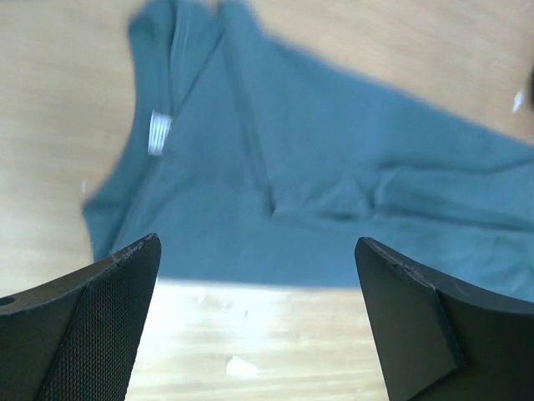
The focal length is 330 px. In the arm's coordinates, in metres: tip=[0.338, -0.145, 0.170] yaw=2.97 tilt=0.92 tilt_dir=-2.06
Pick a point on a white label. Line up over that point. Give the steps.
White label: pixel (160, 121)
Where the gripper would land: (195, 219)
Gap right in the picture ≈ -0.030 m
Gap up in the picture ≈ 0.083 m
Picture right, in the arm's axes = (cos(yaw), sin(yaw)) = (cos(2.97), sin(2.97)) = (-0.985, 0.171)
Picture up, in the arm's axes = (-sin(yaw), cos(yaw)) = (-0.171, -0.985)
Move = gap right × picture right + gap up × picture up = -0.030 × (-0.985, 0.171) + 0.083 × (-0.171, -0.985) = (0.015, -0.087) m
New position = tip + move = (0.338, -0.145) + (0.015, -0.087) = (0.353, -0.232) m
Distance to move = √(0.015² + (-0.087)²) = 0.088 m
Lined up before moving (within 0.02 m)? 0.088 ≥ 0.02, so no
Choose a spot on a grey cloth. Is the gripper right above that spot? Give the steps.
Grey cloth: pixel (295, 158)
Where the gripper would land: (195, 219)
Gap right in the picture ≈ 0.097 m
Gap up in the picture ≈ 0.057 m
Picture right, in the arm's axes = (cos(yaw), sin(yaw)) = (cos(2.97), sin(2.97)) = (-0.985, 0.171)
Picture up, in the arm's axes = (-sin(yaw), cos(yaw)) = (-0.171, -0.985)
Move = gap right × picture right + gap up × picture up = 0.097 × (-0.985, 0.171) + 0.057 × (-0.171, -0.985) = (-0.105, -0.040) m
New position = tip + move = (0.338, -0.145) + (-0.105, -0.040) = (0.233, -0.185) m
Distance to move = √((-0.105)² + (-0.040)²) = 0.112 m
Lined up (within 0.02 m)? 0.112 ≥ 0.02, so no
